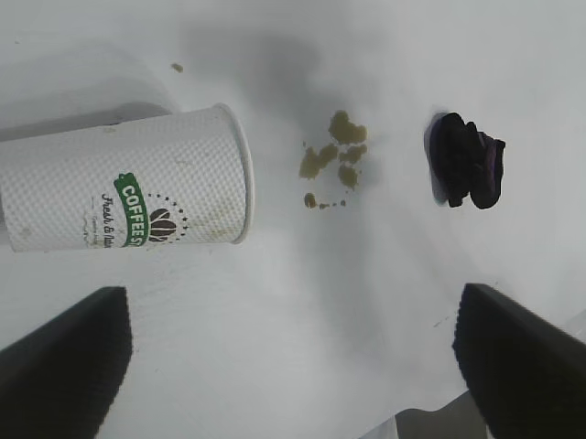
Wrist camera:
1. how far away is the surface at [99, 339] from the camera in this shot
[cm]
10.5 cm
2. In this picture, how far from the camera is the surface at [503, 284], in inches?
22.5 in
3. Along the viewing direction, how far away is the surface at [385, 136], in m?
0.451 m
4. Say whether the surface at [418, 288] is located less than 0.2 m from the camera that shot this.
no
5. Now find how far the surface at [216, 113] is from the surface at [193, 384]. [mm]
205 mm
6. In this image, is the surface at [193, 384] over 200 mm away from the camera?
yes
